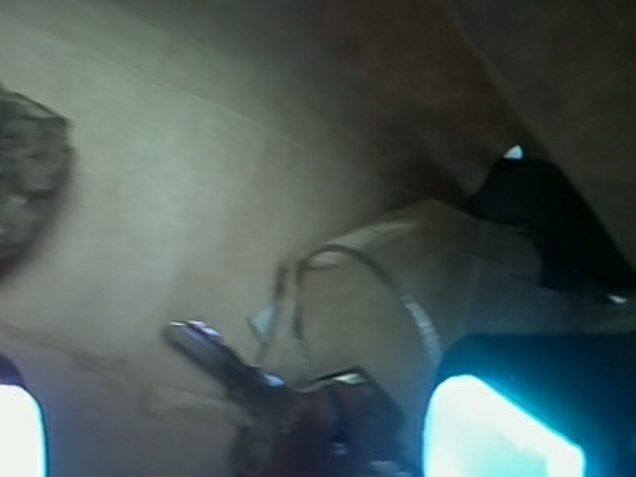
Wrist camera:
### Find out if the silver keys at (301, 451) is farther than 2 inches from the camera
yes

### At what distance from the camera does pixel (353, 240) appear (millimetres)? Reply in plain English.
The distance from the camera to pixel (353, 240) is 133 millimetres.

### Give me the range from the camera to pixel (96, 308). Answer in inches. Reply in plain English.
Pixel (96, 308) has a depth from the camera of 4.1 inches.

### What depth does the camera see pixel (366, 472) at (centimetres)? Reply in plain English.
Relative to the camera, pixel (366, 472) sits at a depth of 13.0 centimetres.

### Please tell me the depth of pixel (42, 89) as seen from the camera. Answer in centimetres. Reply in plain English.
The distance between the lens and pixel (42, 89) is 9.9 centimetres.

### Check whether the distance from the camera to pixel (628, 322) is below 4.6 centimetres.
no

